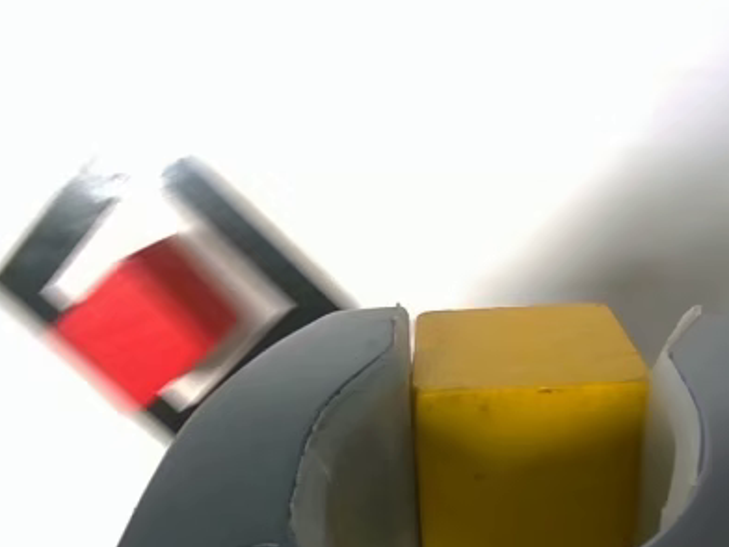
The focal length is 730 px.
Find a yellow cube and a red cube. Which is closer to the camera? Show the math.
Yellow cube: pixel (529, 391), depth ≈ 10.4 cm
Red cube: pixel (157, 317), depth ≈ 23.6 cm
Compare the depths: 10.4 < 23.6
Closer to the camera: yellow cube
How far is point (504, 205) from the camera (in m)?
0.253
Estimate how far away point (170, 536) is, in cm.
7.7
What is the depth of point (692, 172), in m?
0.244
